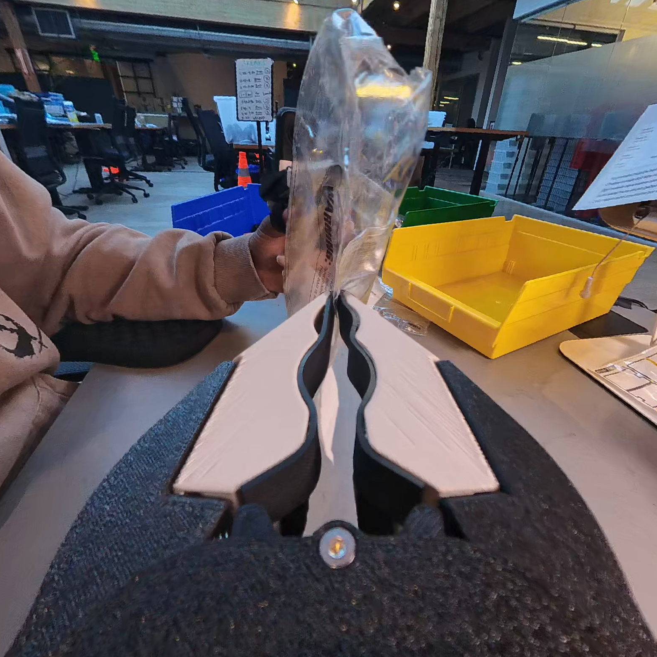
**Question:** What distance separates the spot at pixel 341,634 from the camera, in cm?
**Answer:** 4.3

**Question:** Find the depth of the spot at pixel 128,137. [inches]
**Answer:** 168.9

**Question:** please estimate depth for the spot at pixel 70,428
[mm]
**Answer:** 290

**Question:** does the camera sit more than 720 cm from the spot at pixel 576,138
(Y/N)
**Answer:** N

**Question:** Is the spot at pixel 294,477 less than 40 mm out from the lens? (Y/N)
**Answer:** N

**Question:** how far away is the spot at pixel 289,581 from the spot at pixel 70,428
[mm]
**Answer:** 323

